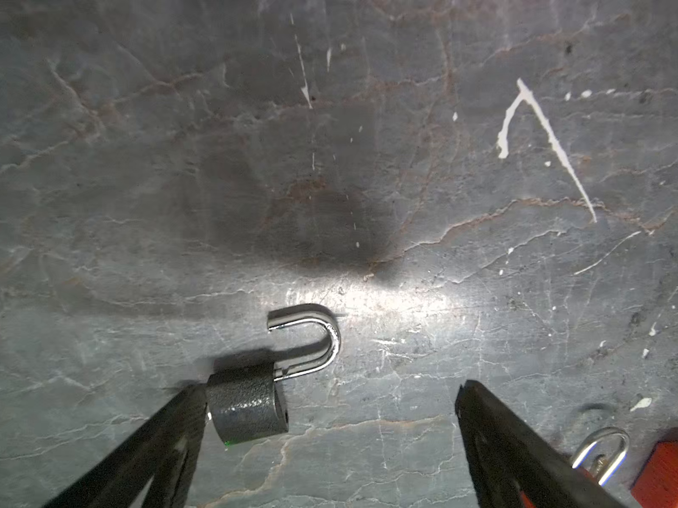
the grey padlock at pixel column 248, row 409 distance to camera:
0.123 meters
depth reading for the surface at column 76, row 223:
0.097 meters
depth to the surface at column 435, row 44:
0.093 meters
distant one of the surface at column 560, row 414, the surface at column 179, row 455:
the surface at column 560, row 414
